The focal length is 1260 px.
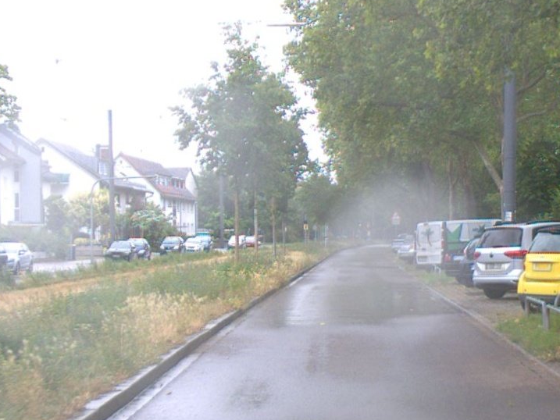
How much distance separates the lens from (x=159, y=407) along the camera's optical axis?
1088 centimetres

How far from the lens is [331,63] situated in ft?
159

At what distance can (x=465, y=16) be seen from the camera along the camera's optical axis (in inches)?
862

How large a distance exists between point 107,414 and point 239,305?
523 inches

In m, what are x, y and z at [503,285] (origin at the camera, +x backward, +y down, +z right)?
(-27.32, 1.57, 4.88)

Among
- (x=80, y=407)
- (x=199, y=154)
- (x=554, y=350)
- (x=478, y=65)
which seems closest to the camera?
(x=80, y=407)

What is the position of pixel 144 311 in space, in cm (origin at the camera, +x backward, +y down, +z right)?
(-1783, 137, -189)

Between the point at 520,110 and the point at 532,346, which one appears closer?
the point at 532,346

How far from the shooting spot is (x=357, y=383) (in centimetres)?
1249

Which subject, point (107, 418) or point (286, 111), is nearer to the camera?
point (107, 418)

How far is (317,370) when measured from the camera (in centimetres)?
1376

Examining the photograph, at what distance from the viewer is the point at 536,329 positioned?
1709cm

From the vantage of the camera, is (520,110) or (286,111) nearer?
(286,111)

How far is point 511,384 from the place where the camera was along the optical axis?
41.0ft

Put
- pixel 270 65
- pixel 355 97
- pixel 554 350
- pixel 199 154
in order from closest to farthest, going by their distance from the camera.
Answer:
1. pixel 554 350
2. pixel 199 154
3. pixel 270 65
4. pixel 355 97

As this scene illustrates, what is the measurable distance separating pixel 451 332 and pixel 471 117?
91.0ft

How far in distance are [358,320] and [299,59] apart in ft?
92.6

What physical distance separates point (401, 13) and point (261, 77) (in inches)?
513

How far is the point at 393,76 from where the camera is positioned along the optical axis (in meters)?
51.7

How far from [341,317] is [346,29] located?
2368 cm

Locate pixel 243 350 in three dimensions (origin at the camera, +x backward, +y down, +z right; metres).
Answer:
(-16.00, 1.69, -0.46)

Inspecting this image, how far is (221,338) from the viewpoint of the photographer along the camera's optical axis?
58.9ft

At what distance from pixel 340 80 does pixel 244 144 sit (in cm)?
1525
